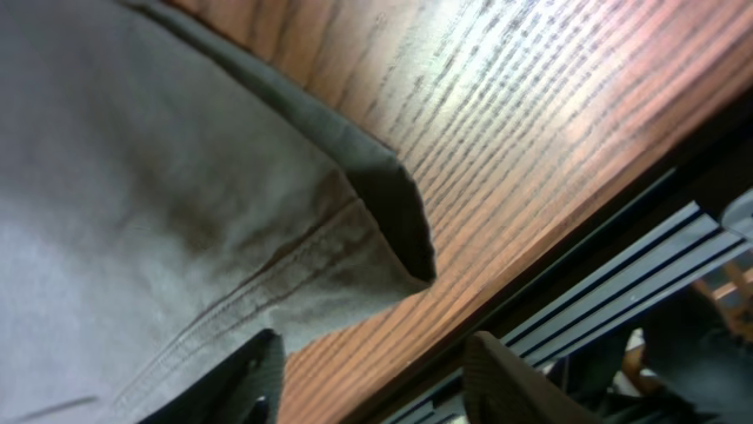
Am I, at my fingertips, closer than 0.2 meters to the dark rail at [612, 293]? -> yep
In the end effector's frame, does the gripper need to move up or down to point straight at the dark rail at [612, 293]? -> down
